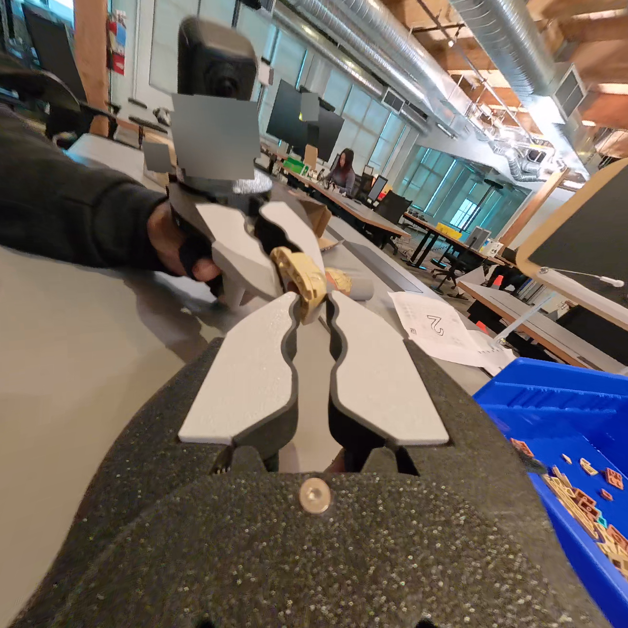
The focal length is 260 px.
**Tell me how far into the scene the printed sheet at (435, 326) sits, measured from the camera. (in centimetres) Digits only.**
45.7

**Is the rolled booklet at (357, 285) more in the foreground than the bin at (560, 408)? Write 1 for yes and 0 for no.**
0

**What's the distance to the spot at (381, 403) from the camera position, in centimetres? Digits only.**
7.2

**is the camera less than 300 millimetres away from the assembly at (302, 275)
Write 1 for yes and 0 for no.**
1

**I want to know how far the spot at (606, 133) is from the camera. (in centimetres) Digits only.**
465.3

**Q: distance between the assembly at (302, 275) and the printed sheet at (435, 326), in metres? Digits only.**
0.389

